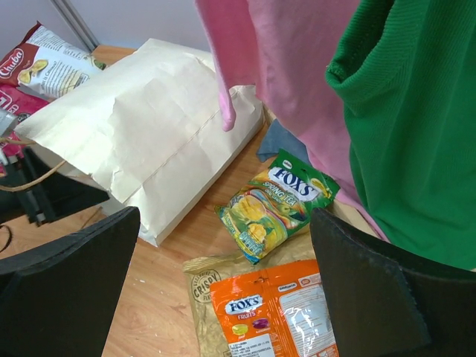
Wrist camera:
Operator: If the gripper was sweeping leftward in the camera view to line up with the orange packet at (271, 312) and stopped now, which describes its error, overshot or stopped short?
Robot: Overshot.
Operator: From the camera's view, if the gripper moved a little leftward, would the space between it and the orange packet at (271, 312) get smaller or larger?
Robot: Larger.
